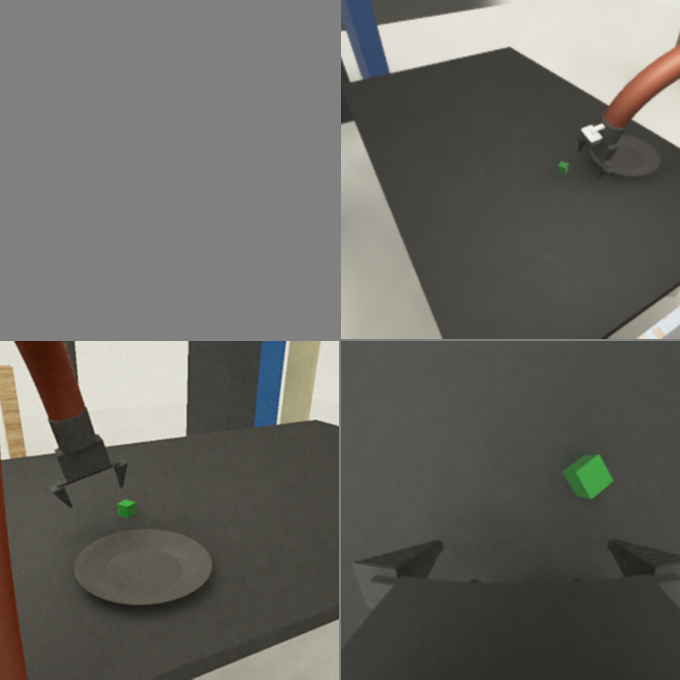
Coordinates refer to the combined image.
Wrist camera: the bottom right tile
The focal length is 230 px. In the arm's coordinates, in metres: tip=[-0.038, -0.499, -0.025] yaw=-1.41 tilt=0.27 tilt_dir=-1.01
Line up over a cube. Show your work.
Cube: at (588, 476)
Where the gripper would land: (506, 520)
Gap right in the picture ~ 0.064 m
Gap up in the picture ~ 0.038 m
Picture right, in the arm's axes = (cos(yaw), sin(yaw)) = (cos(-1.41), sin(-1.41)) = (0.160, -0.987)
Picture up, in the arm's axes = (-sin(yaw), cos(yaw)) = (0.987, 0.160)
Move = gap right * picture right + gap up * picture up = 0.064 * (0.160, -0.987) + 0.038 * (0.987, 0.160) = (0.048, -0.057) m
Goal = tip + move = (-0.038, -0.499) + (0.048, -0.057) = (0.010, -0.556) m
Length of the move = sqrt(0.048**2 + (-0.057)**2) = 0.075 m
Lined up before the move (within 0.02 m)? 0.075 >= 0.02, so no
